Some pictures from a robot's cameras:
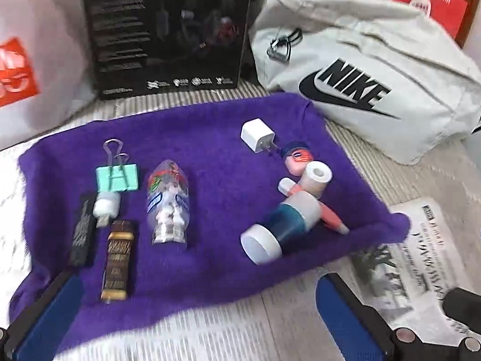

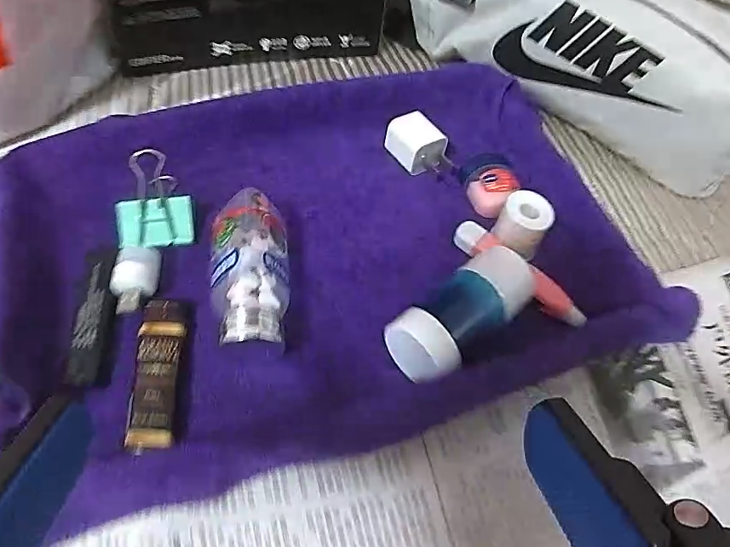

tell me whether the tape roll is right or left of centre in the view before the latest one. right
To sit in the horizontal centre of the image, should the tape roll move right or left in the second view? left
